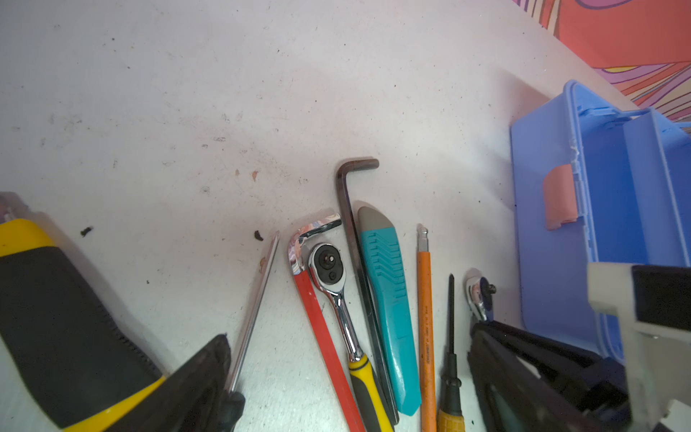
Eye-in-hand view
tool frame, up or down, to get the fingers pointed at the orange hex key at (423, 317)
In gripper coordinates, pointing straight at the orange hex key at (423, 317) requires the gripper to move down.

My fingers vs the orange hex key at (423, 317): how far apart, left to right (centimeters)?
Looks like 6.9 cm right.

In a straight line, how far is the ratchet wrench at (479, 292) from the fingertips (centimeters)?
About 19.2 cm.

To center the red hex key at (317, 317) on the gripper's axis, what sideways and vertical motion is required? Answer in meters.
The in-plane displacement from the gripper axis to the red hex key at (317, 317) amounts to 0.020 m left and 0.056 m down.

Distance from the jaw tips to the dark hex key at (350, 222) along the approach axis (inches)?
4.6 in from the fingertips.

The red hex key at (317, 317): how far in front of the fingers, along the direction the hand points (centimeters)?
Around 6.5 cm to go.

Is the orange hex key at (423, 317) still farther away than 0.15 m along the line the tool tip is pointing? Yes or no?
no

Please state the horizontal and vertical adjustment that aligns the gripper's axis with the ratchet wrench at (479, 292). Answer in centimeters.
The in-plane displacement from the gripper axis to the ratchet wrench at (479, 292) amounts to 13.1 cm right and 8.3 cm down.

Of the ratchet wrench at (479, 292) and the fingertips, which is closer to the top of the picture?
The ratchet wrench at (479, 292) is closer to the top edge than the fingertips.

